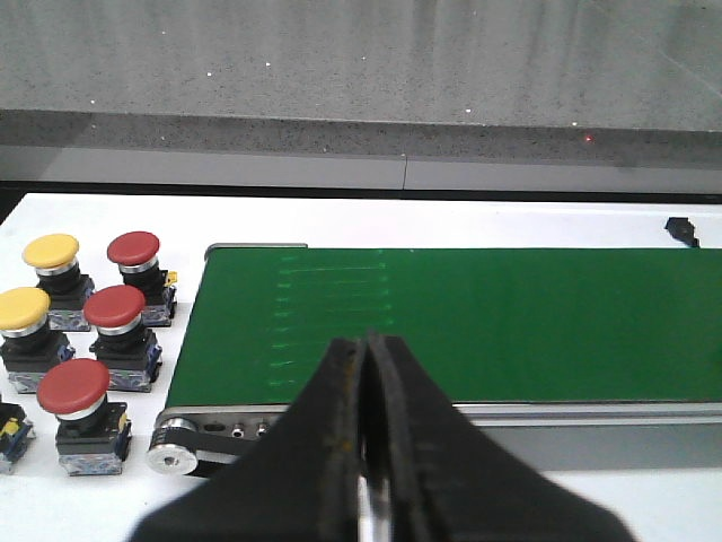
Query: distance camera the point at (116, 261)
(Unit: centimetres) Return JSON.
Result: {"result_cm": 41.0}
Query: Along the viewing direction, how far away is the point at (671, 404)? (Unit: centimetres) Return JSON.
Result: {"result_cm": 33.4}
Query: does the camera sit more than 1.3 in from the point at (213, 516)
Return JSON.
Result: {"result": true}
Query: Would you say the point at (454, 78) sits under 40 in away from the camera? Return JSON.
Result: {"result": true}
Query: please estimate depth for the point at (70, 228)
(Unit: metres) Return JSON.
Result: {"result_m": 0.560}
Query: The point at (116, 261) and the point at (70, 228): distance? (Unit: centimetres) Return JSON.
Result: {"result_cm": 18.9}
